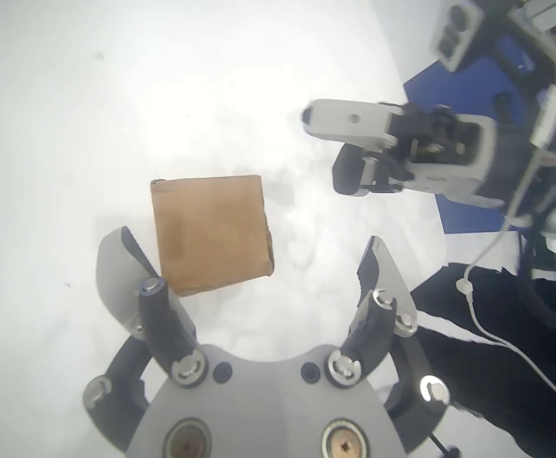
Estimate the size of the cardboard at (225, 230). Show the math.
True size ≈ 7.9 cm
Edges: (157, 239), (267, 225)
Apparent size = √((267 - 157)² + (239 - 225)²) = 111 px
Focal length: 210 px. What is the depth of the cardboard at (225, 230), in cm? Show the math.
Depth = focal length · true size / apparent size = 210 · 7.9 / 111 = 14.9 cm
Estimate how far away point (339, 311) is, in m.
0.291
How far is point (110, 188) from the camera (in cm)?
20.0
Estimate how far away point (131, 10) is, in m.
0.212
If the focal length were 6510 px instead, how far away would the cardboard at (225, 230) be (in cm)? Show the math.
Depth = focal length · true size / apparent size = 6510 · 7.9 / 111 = 463.3 cm
